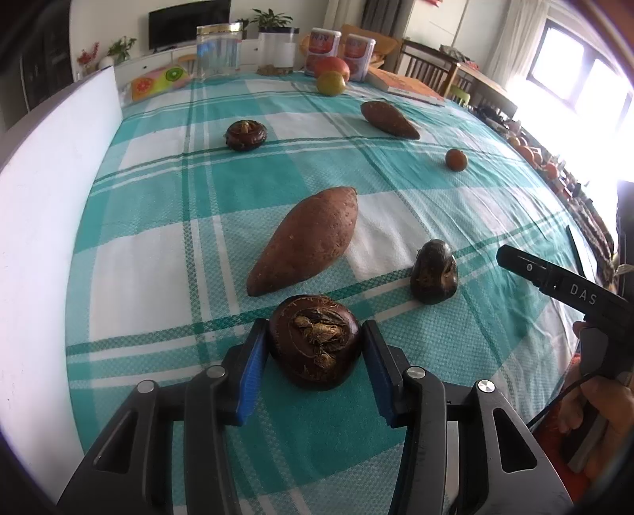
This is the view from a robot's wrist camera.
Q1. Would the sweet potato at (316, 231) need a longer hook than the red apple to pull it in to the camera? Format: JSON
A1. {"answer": "no"}

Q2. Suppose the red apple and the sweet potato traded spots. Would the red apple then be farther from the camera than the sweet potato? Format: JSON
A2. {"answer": "no"}

